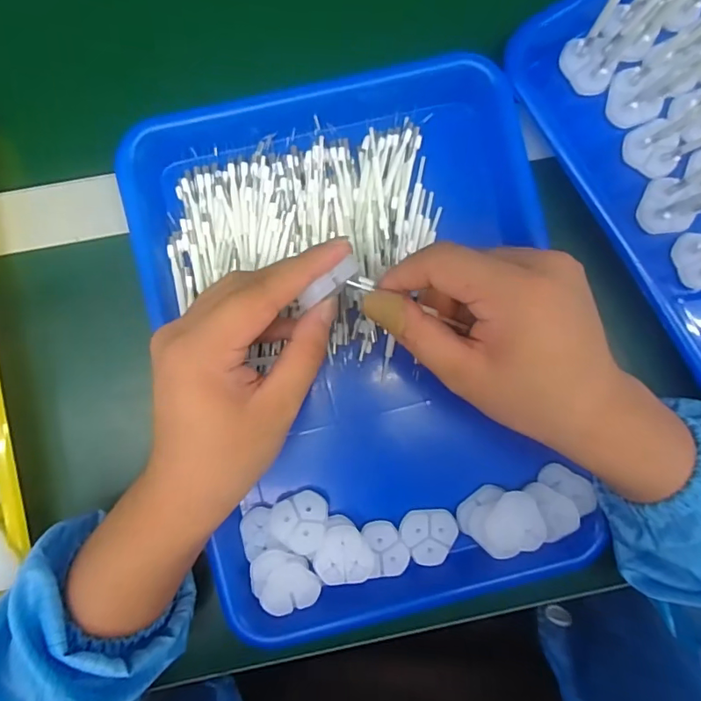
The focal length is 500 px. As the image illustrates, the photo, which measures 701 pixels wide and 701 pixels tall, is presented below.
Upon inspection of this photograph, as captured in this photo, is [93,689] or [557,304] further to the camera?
[93,689]

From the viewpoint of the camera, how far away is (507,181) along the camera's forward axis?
0.321m

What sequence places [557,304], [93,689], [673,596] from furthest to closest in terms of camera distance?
[673,596] > [93,689] > [557,304]

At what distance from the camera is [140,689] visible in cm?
26.5

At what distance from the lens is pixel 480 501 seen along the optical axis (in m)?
0.326

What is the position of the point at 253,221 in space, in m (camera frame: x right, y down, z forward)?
(-0.061, -0.081, 0.312)

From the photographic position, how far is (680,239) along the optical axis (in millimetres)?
335

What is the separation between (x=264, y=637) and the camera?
305mm

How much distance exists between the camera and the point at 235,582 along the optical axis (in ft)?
1.017

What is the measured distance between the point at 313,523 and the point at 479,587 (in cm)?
11.8

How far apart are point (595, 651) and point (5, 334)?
1.436 feet

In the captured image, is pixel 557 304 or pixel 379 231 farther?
pixel 379 231

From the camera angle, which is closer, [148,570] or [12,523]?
[148,570]

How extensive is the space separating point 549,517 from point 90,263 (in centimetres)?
35.6

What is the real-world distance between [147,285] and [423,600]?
0.875 ft

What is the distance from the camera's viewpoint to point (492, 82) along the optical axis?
31.0 centimetres

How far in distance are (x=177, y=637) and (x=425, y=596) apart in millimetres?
153

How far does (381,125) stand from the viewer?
1.085ft

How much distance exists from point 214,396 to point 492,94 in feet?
0.824

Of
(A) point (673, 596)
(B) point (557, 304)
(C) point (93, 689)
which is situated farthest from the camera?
(A) point (673, 596)

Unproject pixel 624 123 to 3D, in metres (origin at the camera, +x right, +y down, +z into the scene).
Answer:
(0.182, -0.151, 0.332)

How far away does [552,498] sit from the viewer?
1.031 ft

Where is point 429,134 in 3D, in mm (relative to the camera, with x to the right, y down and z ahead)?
(52, -142, 328)
